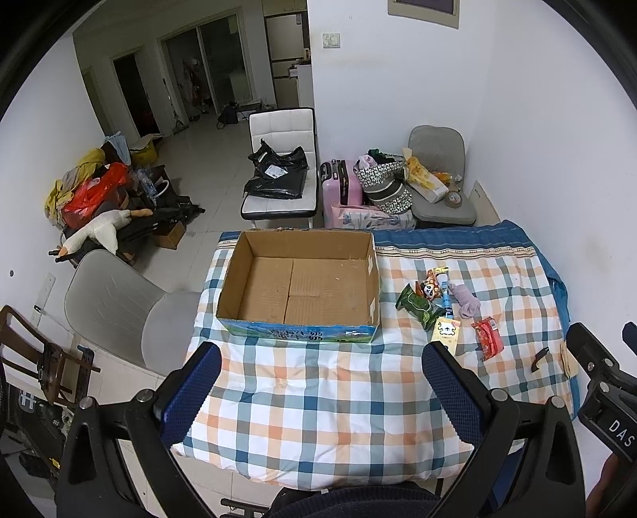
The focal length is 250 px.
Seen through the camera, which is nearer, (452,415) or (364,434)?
(452,415)

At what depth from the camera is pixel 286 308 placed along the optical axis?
1.997 feet

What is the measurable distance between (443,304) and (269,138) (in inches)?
52.98

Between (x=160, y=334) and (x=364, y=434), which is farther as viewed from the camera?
(x=160, y=334)

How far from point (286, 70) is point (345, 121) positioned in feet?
9.451

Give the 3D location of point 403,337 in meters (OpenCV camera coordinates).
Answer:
(0.197, 0.158, 0.543)

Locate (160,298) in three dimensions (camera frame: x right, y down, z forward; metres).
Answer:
(-0.781, 0.134, 1.006)

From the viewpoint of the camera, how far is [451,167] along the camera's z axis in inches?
51.75

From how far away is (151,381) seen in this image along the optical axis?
3.618 ft

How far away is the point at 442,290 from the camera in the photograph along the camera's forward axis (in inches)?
23.50

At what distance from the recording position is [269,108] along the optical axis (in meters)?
3.410

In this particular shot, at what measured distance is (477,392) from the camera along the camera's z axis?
0.068 meters

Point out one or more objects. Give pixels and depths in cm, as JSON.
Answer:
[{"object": "white chair", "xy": [284, 127], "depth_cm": 128.9}, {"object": "pink suitcase", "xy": [343, 184], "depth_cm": 132.4}, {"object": "grey chair", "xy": [438, 147], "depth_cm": 125.3}]

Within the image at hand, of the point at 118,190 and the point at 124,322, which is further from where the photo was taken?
the point at 118,190

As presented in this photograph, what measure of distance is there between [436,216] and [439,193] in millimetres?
138

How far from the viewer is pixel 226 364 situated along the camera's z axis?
526mm

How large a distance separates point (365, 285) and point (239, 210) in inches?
66.28

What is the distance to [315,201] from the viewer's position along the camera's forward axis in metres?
1.321
